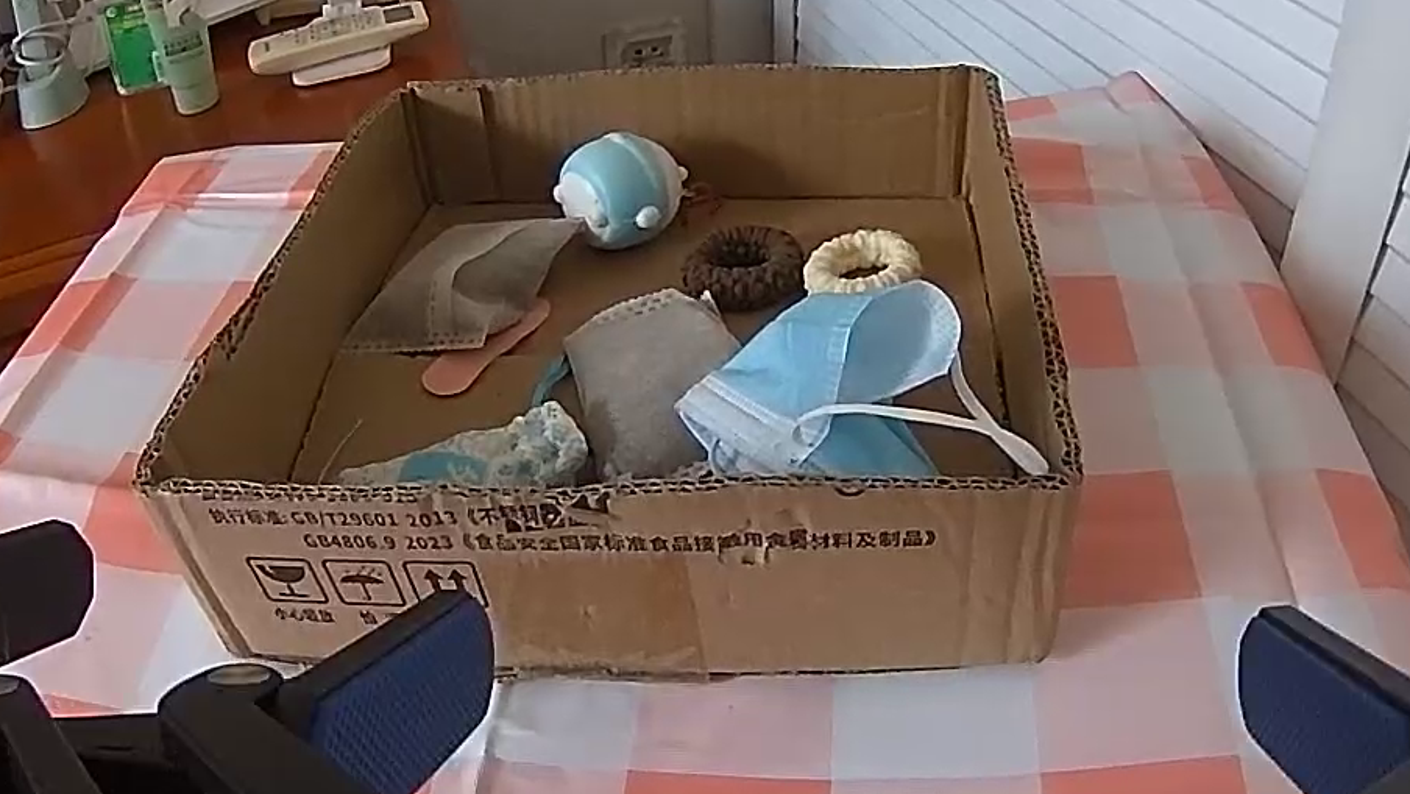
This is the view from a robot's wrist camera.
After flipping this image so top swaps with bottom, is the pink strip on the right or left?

Left.

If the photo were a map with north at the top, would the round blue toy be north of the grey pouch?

Yes.

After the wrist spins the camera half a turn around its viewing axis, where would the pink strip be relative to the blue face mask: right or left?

Right.

